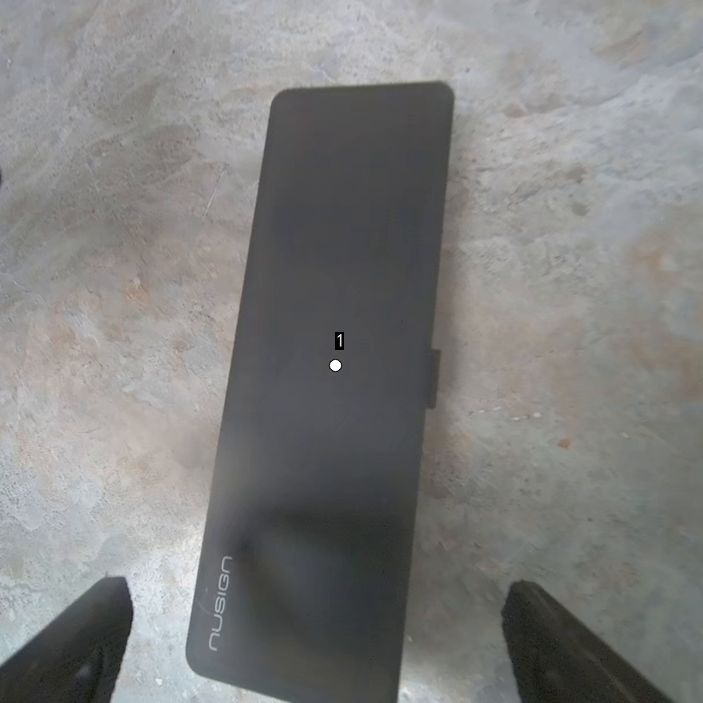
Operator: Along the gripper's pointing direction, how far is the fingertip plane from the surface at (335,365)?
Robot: Roughly 6.7 centimetres.
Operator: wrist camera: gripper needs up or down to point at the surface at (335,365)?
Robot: Shift up.
